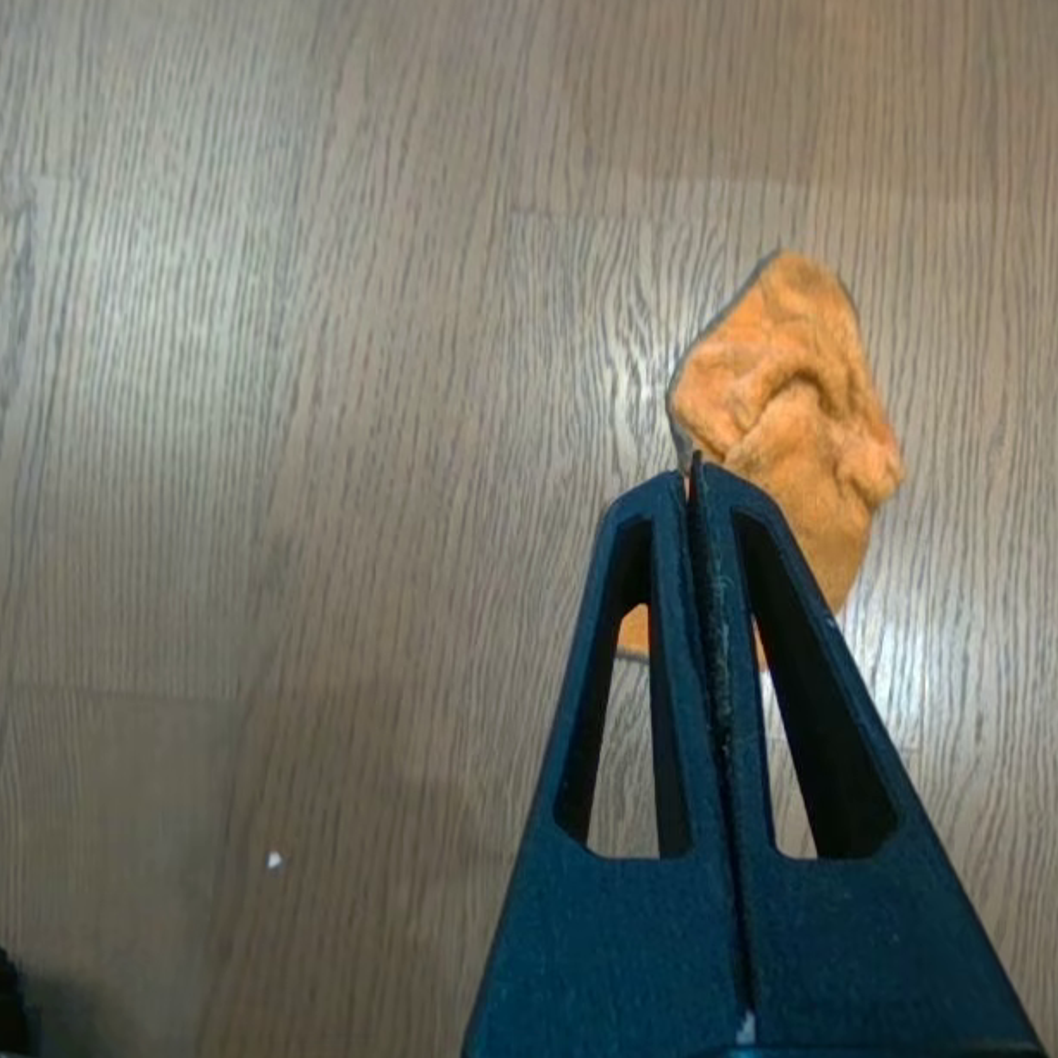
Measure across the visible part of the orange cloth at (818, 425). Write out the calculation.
True span ≈ 14.0 cm
Endpoints: (720, 315), (885, 499)
Apparent span = √((885 - 720)² + (499 - 315)²) = 247 px
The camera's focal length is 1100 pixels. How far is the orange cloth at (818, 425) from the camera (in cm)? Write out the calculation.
Depth = focal length · true span / apparent span = 1100 · 14.0 / 247 = 62.3 cm
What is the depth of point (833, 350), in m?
0.616
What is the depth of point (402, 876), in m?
0.596
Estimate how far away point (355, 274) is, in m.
0.640
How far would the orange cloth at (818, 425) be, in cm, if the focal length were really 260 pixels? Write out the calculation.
Depth = focal length · true span / apparent span = 260 · 14.0 / 247 = 14.7 cm
